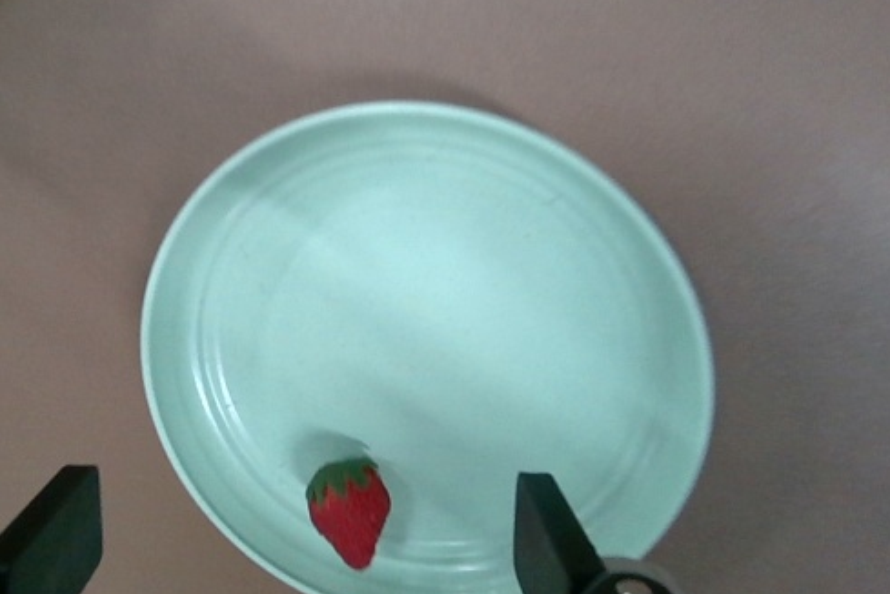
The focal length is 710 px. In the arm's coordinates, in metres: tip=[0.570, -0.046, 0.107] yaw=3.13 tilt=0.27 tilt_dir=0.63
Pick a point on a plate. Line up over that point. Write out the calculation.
Plate: pixel (406, 283)
Going straight down, the gripper lands at: (386, 342)
Error right in the image ≈ 0.008 m
Error up in the image ≈ 0.023 m
Image right, in the arm's axes = (cos(yaw), sin(yaw)) = (cos(3.13), sin(3.13)) = (-1.000, 0.012)
Image up, in the arm's axes = (-sin(yaw), cos(yaw)) = (-0.012, -1.000)
Move = error right × image right + error up × image up = 0.008 × (-1.000, 0.012) + 0.023 × (-0.012, -1.000) = (-0.008, -0.023) m
Goal = tip + move = (0.570, -0.046) + (-0.008, -0.023) = (0.562, -0.069) m
Length of the move = √((-0.008)² + (-0.023)²) = 0.024 m
Lined up before the move (within 0.02 m)? 0.024 ≥ 0.02, so no
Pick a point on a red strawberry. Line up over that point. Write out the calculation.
Red strawberry: pixel (350, 501)
Going straight down, the gripper lands at: (386, 342)
Error right in the image ≈ -0.012 m
Error up in the image ≈ -0.061 m
Image right, in the arm's axes = (cos(yaw), sin(yaw)) = (cos(3.13), sin(3.13)) = (-1.000, 0.012)
Image up, in the arm's axes = (-sin(yaw), cos(yaw)) = (-0.012, -1.000)
Move = error right × image right + error up × image up = -0.012 × (-1.000, 0.012) + (-0.061) × (-0.012, -1.000) = (0.013, 0.061) m
Goal = tip + move = (0.570, -0.046) + (0.013, 0.061) = (0.583, 0.015) m
Length of the move = √(0.013² + 0.061²) = 0.062 m
Lined up before the move (within 0.02 m)? 0.062 ≥ 0.02, so no
